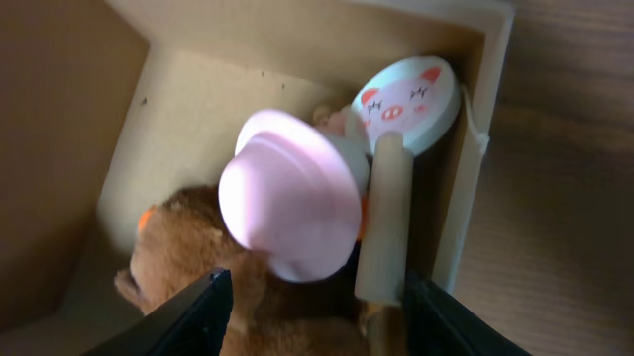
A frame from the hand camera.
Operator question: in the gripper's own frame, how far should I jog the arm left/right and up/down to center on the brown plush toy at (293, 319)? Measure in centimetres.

left 0.7 cm, down 2.3 cm

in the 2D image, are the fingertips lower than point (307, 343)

no

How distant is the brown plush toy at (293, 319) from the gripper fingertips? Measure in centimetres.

2.7 cm

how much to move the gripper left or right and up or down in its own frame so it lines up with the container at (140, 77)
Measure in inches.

left 4.5 in, up 1.7 in

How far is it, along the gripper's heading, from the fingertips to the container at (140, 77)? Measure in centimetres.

14.3 cm

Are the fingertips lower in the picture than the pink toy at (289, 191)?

yes

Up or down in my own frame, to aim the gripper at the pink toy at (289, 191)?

up

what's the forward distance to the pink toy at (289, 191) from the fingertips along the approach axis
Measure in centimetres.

2.4 cm

